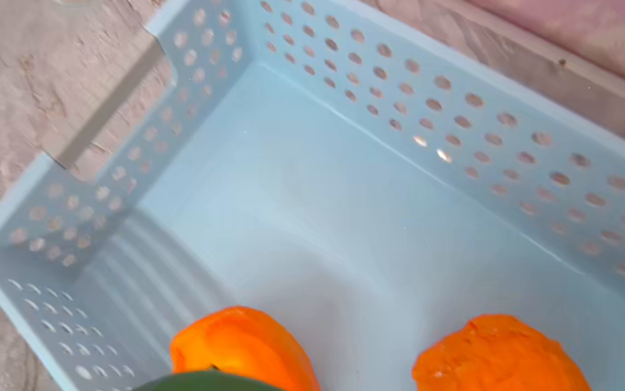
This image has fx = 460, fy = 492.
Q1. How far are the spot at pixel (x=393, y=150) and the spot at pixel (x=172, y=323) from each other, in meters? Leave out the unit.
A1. 0.163

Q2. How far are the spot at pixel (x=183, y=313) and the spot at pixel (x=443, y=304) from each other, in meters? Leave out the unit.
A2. 0.144

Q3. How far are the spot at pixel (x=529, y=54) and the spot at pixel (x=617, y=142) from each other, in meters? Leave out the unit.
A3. 0.129

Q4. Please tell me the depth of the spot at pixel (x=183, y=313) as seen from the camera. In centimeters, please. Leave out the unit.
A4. 26.6

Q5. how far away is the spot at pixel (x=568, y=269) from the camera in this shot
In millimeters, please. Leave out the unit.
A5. 271

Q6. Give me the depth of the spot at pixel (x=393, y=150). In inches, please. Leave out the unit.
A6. 11.6

